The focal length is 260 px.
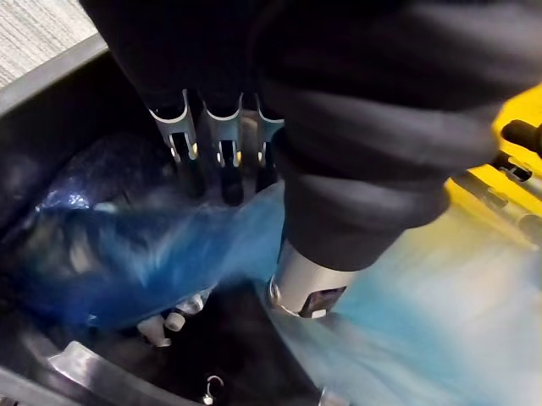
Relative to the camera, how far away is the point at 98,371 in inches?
4.76

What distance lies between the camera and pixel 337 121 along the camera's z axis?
5.7 centimetres

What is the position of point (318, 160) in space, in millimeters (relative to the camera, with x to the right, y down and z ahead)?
(10, -12, 64)

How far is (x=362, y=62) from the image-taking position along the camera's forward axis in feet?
0.179

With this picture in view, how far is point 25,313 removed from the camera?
0.401 feet

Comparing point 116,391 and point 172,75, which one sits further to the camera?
point 116,391

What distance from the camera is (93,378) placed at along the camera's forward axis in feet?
0.398

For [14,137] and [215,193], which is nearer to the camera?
[14,137]

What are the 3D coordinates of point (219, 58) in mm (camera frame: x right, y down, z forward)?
(-17, -45, 76)

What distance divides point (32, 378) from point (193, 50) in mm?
142

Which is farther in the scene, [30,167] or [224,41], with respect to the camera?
[30,167]

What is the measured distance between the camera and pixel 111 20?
0.062 m

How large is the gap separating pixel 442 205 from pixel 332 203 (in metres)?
0.032

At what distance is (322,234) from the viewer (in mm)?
82

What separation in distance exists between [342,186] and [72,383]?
0.511 ft

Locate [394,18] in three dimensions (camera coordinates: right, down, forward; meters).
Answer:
(0.021, -0.034, 0.046)

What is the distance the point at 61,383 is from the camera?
0.114 meters

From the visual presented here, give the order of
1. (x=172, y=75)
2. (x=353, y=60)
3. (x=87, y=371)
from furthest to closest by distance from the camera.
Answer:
(x=87, y=371) → (x=172, y=75) → (x=353, y=60)

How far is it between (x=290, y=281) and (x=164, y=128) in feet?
0.288

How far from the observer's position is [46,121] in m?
0.110

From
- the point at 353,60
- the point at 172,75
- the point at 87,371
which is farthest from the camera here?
the point at 87,371

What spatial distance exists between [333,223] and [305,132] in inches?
1.09
